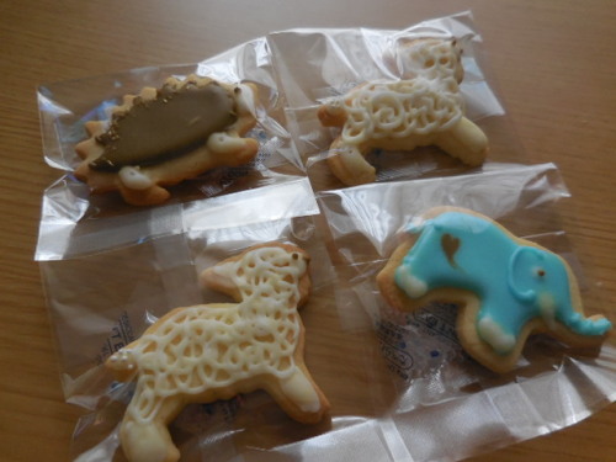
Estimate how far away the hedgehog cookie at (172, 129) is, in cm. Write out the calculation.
Edge pixels: (75, 175), (257, 88)
Physical size ≈ 8.5 cm
Size in pixels = √((257 - 75)² + (175 - 88)²) = 202 px
Focal length ≈ 440 px
Depth = focal length × physical size / size in pixels = 440 × 8.5 / 202 = 18.5 cm
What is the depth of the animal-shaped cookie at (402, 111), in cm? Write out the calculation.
Edge pixels: (326, 160), (487, 137)
Physical size ≈ 7.3 cm
Size in pixels = √((487 - 326)² + (160 - 137)²) = 163 px
Depth = focal length × physical size / size in pixels = 440 × 7.3 / 163 = 19.7 cm
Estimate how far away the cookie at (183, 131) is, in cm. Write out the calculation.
Edge pixels: (75, 175), (257, 90)
Physical size ≈ 8.5 cm
Size in pixels = √((257 - 75)² + (175 - 90)²) = 201 px
Depth = focal length × physical size / size in pixels = 440 × 8.5 / 201 = 18.6 cm
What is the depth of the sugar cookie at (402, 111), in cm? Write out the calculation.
Edge pixels: (326, 161), (487, 137)
Physical size ≈ 7.3 cm
Size in pixels = √((487 - 326)² + (161 - 137)²) = 163 px
Depth = focal length × physical size / size in pixels = 440 × 7.3 / 163 = 19.7 cm
